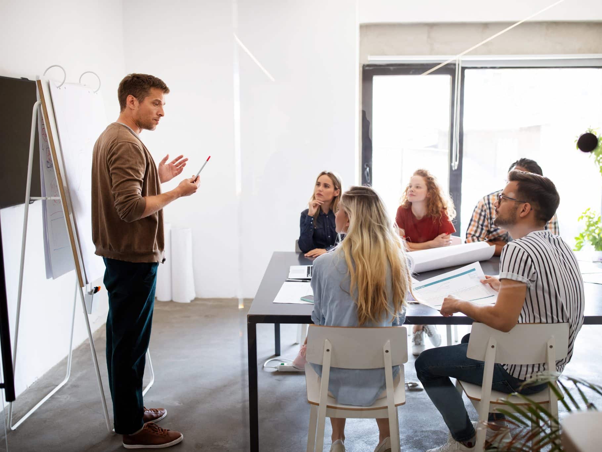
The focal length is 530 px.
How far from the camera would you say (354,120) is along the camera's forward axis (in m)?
3.80

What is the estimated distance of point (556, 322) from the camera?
1.59 metres

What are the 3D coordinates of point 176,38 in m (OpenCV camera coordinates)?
(-0.94, -1.41, 4.02)

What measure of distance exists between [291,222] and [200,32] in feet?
5.30

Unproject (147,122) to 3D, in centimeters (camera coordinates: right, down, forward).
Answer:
(-61, -41, 213)

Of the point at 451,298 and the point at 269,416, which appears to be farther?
the point at 269,416

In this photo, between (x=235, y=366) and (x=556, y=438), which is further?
(x=235, y=366)

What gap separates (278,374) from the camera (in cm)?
286

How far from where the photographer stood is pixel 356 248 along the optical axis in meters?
1.70

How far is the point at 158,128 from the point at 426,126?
6.82 feet

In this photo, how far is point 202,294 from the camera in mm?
4213

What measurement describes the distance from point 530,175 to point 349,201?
0.60 m

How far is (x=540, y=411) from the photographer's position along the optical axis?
0.93 m

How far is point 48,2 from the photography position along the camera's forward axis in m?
2.93

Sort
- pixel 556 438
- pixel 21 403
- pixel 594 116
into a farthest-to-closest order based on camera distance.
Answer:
pixel 594 116 > pixel 21 403 > pixel 556 438

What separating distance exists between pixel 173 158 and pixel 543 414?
333 centimetres

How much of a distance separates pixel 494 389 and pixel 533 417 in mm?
756

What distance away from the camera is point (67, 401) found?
2555 mm

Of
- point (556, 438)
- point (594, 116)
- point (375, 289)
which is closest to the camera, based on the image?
point (556, 438)

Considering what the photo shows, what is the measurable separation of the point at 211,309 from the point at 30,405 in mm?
1607

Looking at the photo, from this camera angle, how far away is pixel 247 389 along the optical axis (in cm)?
262

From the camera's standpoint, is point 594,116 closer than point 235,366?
No

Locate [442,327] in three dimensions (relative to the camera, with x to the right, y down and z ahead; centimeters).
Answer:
(96, 69, 360)
